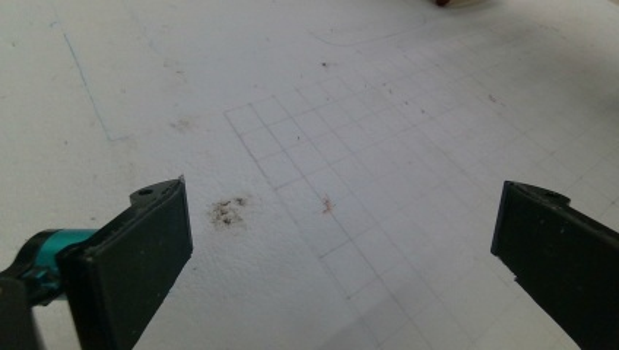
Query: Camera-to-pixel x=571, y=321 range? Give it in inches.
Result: 2.8 inches.
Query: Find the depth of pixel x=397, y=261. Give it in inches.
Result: 6.8 inches.
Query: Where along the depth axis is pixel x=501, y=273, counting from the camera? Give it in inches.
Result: 7.0 inches.
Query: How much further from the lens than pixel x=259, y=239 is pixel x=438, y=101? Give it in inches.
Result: 4.1 inches.
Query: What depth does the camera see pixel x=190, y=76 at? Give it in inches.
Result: 9.7 inches.
